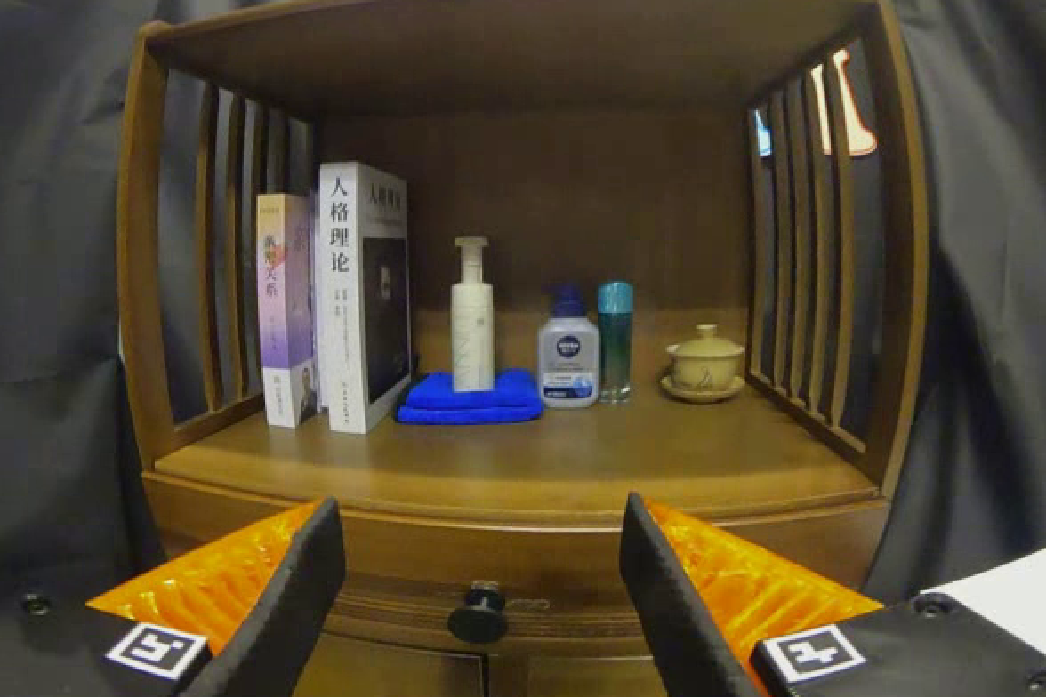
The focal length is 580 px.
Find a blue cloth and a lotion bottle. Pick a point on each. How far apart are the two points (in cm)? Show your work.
Blue cloth: pixel (511, 402), depth ≈ 52.0 cm
Lotion bottle: pixel (472, 296), depth ≈ 58.1 cm
Offset across the image ≈ 11.6 cm
Depth offset = 58.1 - 52.0 = 6.1 cm
Straight-line distance = √(offset across the image² + depth offset²) = √(11.6² + 6.1²) = 13.1 cm
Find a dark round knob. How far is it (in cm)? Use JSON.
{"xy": [479, 621], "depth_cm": 29.6}
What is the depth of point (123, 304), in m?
0.37
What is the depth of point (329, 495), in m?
0.36
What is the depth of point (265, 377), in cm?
49.7
